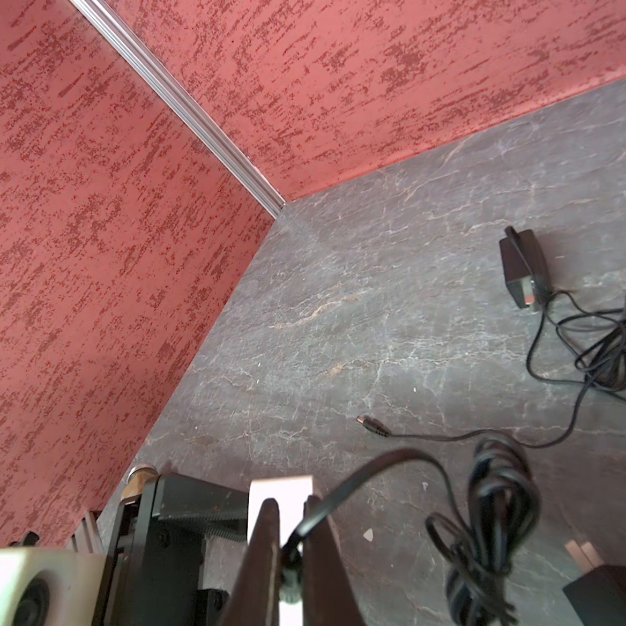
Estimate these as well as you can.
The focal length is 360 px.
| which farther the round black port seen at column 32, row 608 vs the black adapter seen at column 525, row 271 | The black adapter. |
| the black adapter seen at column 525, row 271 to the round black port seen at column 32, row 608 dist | 33.5 centimeters. |
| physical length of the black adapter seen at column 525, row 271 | 6.3 centimeters. |
